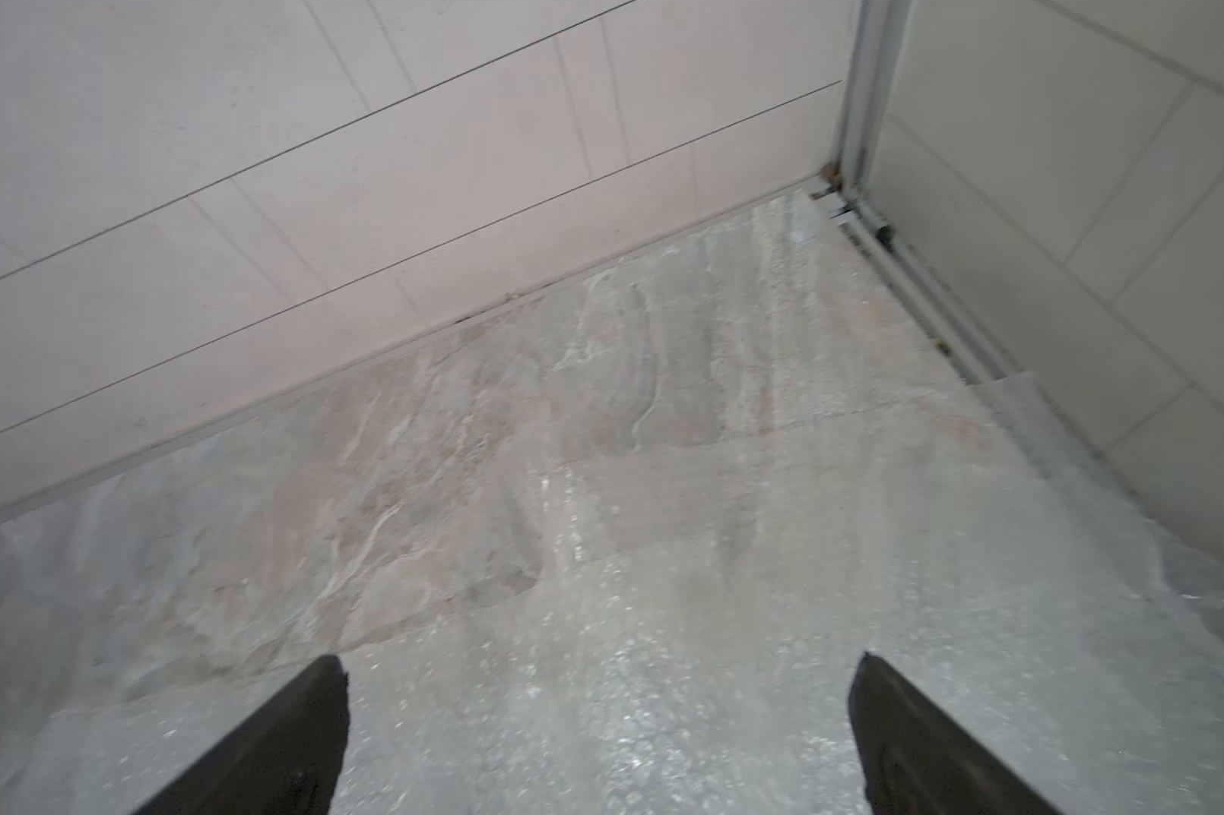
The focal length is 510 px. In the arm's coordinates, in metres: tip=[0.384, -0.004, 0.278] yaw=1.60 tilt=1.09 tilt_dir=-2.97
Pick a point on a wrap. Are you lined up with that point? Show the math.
Wrap: pixel (673, 693)
Going straight down, the gripper lands at: (714, 728)
Offset right in the picture ≈ -0.022 m
Offset up in the picture ≈ 0.018 m
Picture right, in the arm's axes = (cos(yaw), sin(yaw)) = (cos(1.60), sin(1.60)) = (-0.029, 1.000)
Picture up, in the arm's axes = (-sin(yaw), cos(yaw)) = (-1.000, -0.029)
Move = offset right × picture right + offset up × picture up = -0.022 × (-0.029, 1.000) + 0.018 × (-1.000, -0.029) = (-0.017, -0.023) m
New position = tip + move = (0.384, -0.004) + (-0.017, -0.023) = (0.367, -0.027) m
Length of the move = √((-0.017)² + (-0.023)²) = 0.029 m
Lined up (within 0.02 m)? 0.029 ≥ 0.02, so no
